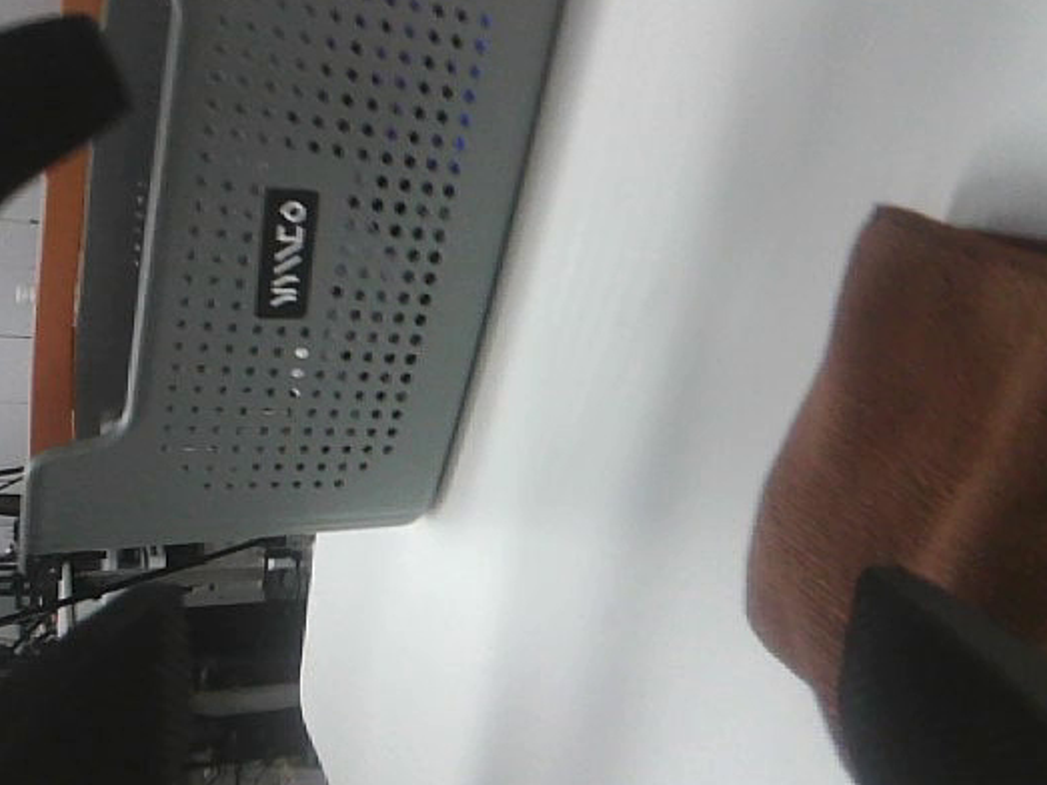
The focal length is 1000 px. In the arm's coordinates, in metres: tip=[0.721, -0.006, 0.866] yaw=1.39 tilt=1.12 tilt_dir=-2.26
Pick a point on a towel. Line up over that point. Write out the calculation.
Towel: pixel (967, 425)
Where the gripper would land: (1025, 601)
Error right in the image ≈ -0.007 m
Error up in the image ≈ 0.030 m
Image right, in the arm's axes = (cos(yaw), sin(yaw)) = (cos(1.39), sin(1.39)) = (0.180, 0.984)
Image up, in the arm's axes = (-sin(yaw), cos(yaw)) = (-0.984, 0.180)
Move = error right * image right + error up * image up = -0.007 * (0.180, 0.984) + 0.030 * (-0.984, 0.180) = (-0.031, -0.001) m
Target = tip + move = (0.721, -0.006) + (-0.031, -0.001) = (0.690, -0.007) m
Length of the move = sqrt((-0.031)^2 + (-0.001)^2) = 0.031 m
Lined up before the move (within 0.02 m)? 0.031 >= 0.02, so no
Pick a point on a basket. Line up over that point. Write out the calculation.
Basket: pixel (309, 241)
Where the gripper would land: (1025, 601)
Error right in the image ≈ -0.254 m
Error up in the image ≈ 0.110 m
Image right, in the arm's axes = (cos(yaw), sin(yaw)) = (cos(1.39), sin(1.39)) = (0.180, 0.984)
Image up, in the arm's axes = (-sin(yaw), cos(yaw)) = (-0.984, 0.180)
Move = error right * image right + error up * image up = -0.254 * (0.180, 0.984) + 0.110 * (-0.984, 0.180) = (-0.154, -0.230) m
Target = tip + move = (0.721, -0.006) + (-0.154, -0.230) = (0.567, -0.236) m
Length of the move = sqrt((-0.154)^2 + (-0.230)^2) = 0.277 m
Lined up before the move (within 0.02 m)? 0.277 >= 0.02, so no
